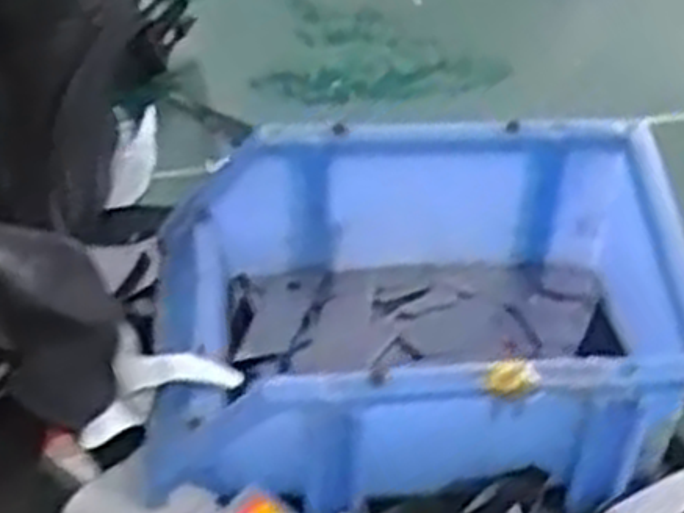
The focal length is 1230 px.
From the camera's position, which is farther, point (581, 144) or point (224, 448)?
point (581, 144)

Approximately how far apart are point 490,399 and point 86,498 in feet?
0.45

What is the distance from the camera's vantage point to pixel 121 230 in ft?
1.68

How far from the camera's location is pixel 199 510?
15.90 inches

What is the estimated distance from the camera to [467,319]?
473 mm

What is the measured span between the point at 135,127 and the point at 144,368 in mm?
181

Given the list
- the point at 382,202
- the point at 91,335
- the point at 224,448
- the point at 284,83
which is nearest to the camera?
the point at 224,448

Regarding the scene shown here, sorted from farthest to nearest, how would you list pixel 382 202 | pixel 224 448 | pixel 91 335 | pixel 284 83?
1. pixel 284 83
2. pixel 382 202
3. pixel 91 335
4. pixel 224 448

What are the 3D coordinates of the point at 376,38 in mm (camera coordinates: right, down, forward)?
(17, -110, 614)

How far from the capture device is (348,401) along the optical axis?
36.2 centimetres

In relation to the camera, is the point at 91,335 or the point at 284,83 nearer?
the point at 91,335

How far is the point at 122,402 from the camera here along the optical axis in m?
0.41

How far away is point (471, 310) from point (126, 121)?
0.18 m

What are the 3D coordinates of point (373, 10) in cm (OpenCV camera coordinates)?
(1.6, -12.7, 62.9)

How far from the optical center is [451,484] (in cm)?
41.8

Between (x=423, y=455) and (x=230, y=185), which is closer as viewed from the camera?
(x=423, y=455)

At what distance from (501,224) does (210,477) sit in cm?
15.6

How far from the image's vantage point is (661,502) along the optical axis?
408 mm

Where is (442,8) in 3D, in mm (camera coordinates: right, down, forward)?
(52, -129, 631)

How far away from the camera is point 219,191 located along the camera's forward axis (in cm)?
45.6

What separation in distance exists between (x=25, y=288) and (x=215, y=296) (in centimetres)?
6.6

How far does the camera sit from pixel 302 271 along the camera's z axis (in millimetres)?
483

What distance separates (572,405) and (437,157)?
0.12 metres
